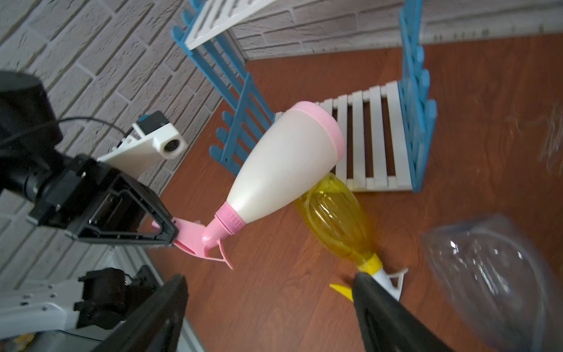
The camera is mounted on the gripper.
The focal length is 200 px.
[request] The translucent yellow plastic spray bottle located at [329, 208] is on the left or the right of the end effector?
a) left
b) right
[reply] b
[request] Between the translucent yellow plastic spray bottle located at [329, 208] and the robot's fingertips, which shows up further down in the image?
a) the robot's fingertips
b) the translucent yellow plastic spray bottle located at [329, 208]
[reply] a
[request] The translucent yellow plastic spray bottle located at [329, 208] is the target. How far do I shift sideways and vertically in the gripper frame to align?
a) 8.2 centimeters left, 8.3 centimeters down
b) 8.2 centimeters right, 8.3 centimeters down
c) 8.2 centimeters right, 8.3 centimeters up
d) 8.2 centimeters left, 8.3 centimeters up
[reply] b
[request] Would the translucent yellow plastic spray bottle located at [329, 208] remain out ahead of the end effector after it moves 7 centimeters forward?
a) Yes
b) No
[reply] a
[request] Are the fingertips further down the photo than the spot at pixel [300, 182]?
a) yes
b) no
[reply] a
